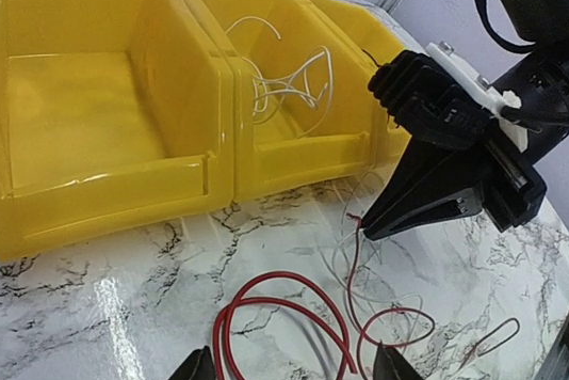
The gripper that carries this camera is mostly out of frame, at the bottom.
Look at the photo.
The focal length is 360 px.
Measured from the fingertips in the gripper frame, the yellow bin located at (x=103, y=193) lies 0.081 meters left, 0.023 meters up and 0.061 meters forward.
